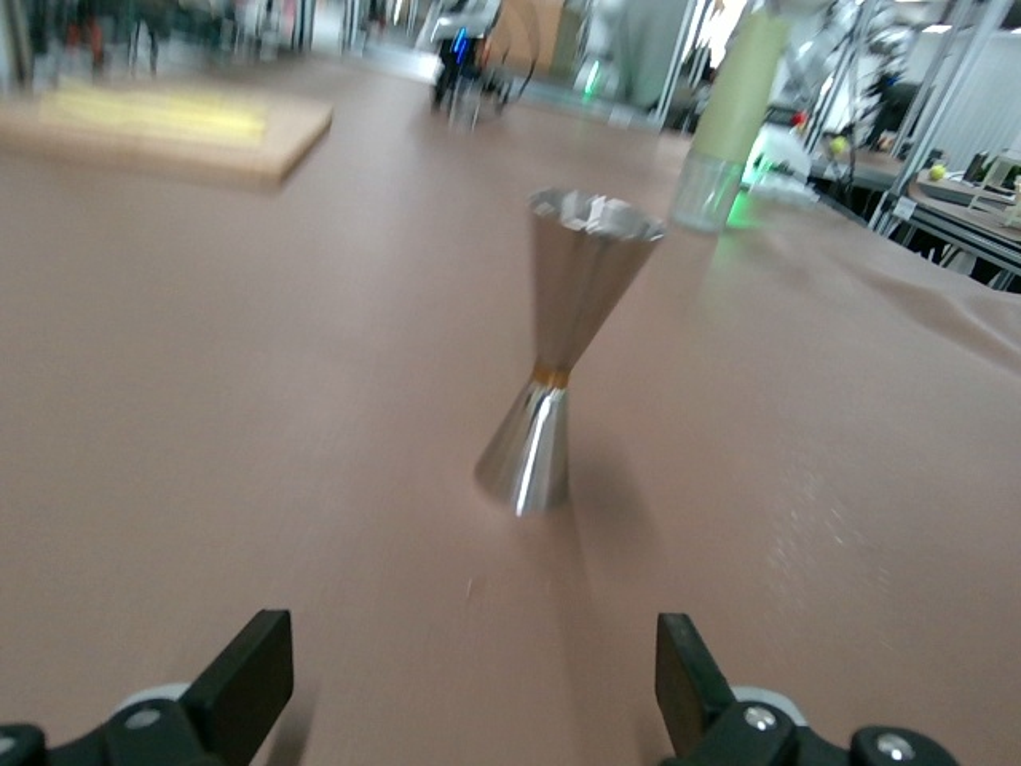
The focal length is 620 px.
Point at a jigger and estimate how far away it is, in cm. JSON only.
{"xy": [594, 240], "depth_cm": 18.7}
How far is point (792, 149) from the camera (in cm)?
112.0
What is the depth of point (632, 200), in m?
0.824
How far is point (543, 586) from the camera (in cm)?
21.3
